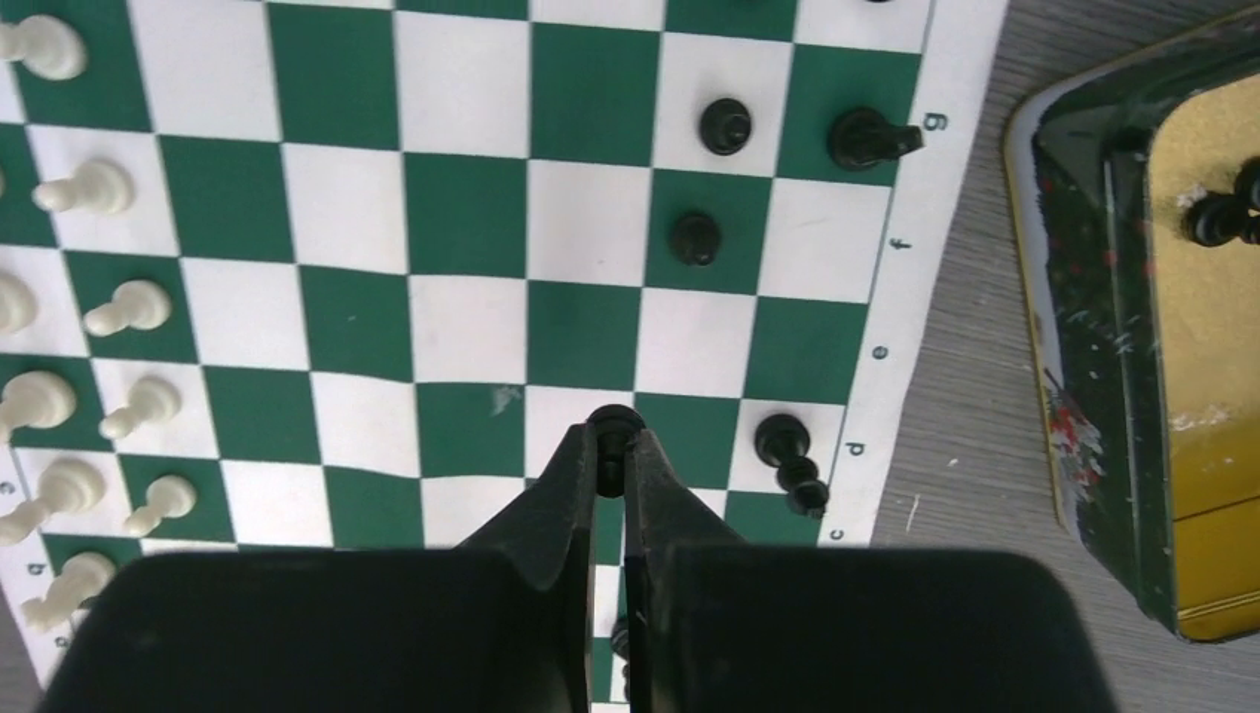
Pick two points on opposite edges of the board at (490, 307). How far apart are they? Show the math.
Physical span ≈ 28.9 cm
Endpoints: (40, 307), (926, 307)
Span in pixels = 926 - 40 = 886 px
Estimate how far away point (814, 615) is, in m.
0.032
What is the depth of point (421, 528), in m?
0.241
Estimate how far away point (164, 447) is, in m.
0.228
